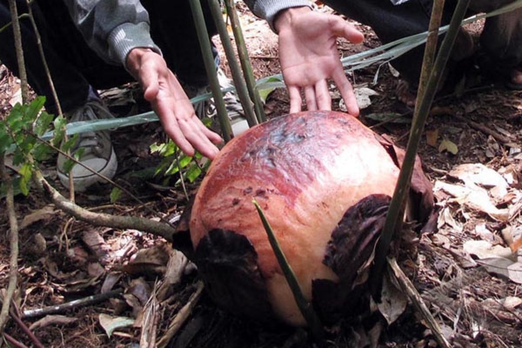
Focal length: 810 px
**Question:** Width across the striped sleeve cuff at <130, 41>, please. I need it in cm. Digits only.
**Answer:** 7.6

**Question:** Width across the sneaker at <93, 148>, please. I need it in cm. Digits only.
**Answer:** 10.9

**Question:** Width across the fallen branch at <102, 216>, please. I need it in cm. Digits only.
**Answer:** 1.9

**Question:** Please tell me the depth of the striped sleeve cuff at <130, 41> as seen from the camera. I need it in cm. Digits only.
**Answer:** 136.0

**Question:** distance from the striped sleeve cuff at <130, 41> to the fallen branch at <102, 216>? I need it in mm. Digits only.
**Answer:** 307

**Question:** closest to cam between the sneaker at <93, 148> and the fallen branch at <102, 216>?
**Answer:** fallen branch

